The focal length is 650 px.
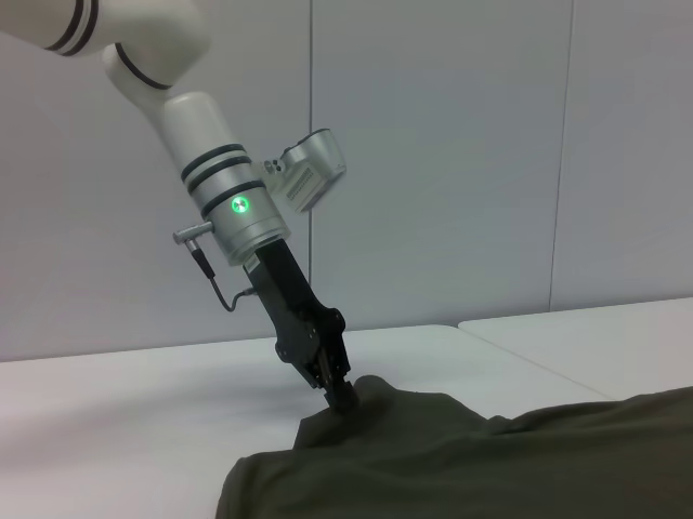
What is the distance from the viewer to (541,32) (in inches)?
36.83

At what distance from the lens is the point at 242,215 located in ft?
1.74

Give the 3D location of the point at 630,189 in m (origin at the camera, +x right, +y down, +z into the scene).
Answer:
(0.440, -0.114, 1.050)

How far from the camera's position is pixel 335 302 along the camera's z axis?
882 millimetres

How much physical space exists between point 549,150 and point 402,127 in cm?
24.7

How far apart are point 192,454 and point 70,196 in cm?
36.0

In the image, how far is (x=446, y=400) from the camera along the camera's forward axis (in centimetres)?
61.2

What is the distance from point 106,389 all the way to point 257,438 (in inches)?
7.60

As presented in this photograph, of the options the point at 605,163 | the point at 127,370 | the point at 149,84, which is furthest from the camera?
the point at 605,163

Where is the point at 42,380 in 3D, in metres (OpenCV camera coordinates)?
(-0.315, 0.121, 0.673)

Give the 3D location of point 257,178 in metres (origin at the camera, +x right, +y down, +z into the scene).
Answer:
(-0.081, -0.070, 0.552)

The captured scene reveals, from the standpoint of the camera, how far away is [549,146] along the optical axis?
97.8 cm

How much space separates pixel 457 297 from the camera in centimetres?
96.1

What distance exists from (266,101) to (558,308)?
560 millimetres

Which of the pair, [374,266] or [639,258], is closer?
[374,266]

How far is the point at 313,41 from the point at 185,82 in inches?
6.53

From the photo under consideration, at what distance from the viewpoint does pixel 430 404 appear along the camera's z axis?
1.984 feet

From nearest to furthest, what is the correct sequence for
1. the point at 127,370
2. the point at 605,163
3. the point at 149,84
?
the point at 149,84
the point at 127,370
the point at 605,163

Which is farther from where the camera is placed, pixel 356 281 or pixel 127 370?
pixel 356 281

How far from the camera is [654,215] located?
1.07 meters

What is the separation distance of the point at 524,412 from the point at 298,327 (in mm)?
235

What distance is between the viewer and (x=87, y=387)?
0.66 metres
